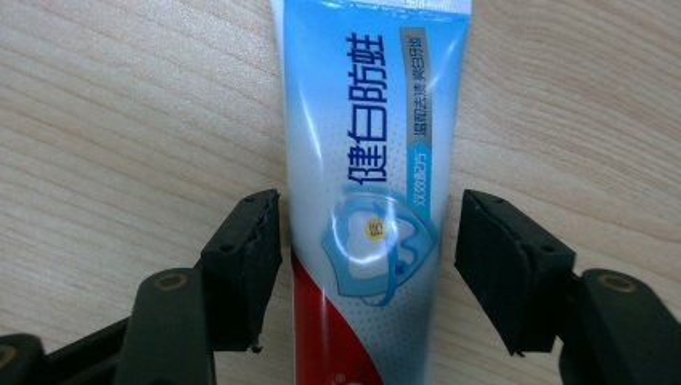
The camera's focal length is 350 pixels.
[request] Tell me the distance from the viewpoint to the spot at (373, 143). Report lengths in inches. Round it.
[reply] The spot at (373, 143) sits about 4 in away.
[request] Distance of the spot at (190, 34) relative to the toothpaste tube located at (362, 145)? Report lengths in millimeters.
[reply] The distance is about 62 mm.
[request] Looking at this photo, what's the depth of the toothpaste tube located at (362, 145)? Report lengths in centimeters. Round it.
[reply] About 9 cm from the camera.
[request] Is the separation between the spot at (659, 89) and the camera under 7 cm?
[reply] No
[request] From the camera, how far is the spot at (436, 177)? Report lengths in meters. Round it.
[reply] About 0.09 m from the camera.
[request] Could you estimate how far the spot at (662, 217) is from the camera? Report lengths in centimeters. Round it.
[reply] Maybe 12 cm.
